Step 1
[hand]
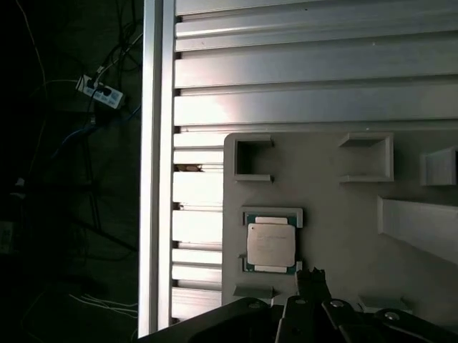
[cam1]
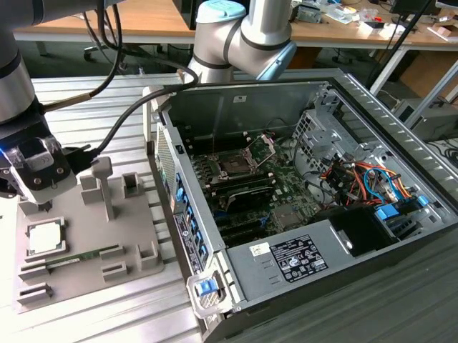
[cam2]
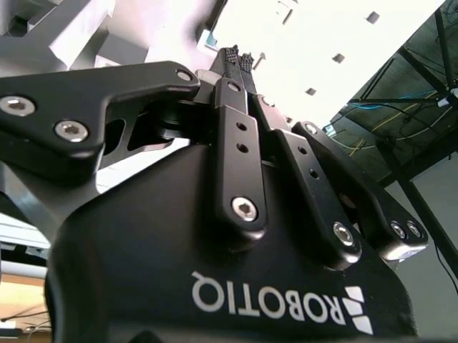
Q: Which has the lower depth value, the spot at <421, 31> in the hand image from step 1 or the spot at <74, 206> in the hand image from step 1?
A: the spot at <421, 31> in the hand image from step 1
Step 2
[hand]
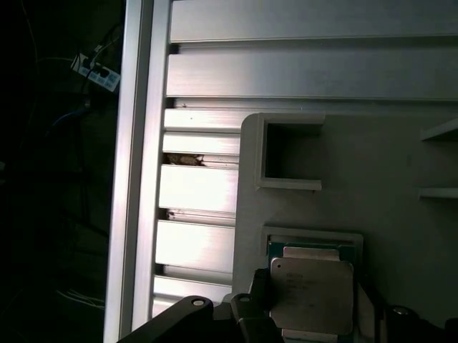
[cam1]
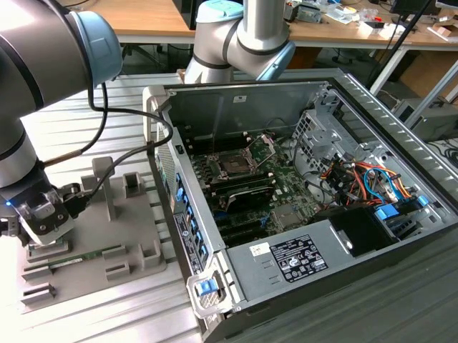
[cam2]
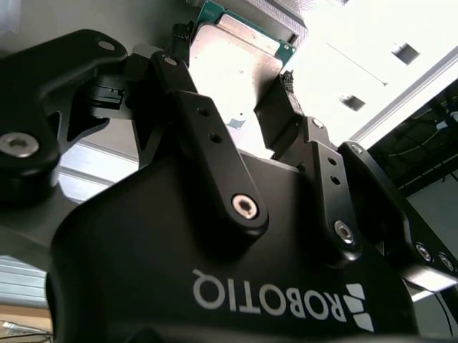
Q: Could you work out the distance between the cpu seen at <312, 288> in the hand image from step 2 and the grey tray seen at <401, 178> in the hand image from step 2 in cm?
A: 8.6 cm
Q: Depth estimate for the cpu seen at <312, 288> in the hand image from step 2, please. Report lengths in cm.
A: 12.0 cm
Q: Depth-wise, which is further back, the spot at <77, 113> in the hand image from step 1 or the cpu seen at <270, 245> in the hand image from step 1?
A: the spot at <77, 113> in the hand image from step 1
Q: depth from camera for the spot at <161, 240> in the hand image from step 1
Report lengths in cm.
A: 28.5 cm
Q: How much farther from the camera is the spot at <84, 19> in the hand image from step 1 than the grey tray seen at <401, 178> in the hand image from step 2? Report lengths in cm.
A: 95.5 cm
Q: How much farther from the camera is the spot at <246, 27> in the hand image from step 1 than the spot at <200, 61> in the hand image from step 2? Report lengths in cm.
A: 8.6 cm
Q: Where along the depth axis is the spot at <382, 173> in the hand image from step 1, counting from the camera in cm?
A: 21.7 cm
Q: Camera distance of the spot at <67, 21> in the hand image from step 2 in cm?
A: 101.3 cm
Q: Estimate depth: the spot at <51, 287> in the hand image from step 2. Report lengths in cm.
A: 101.3 cm
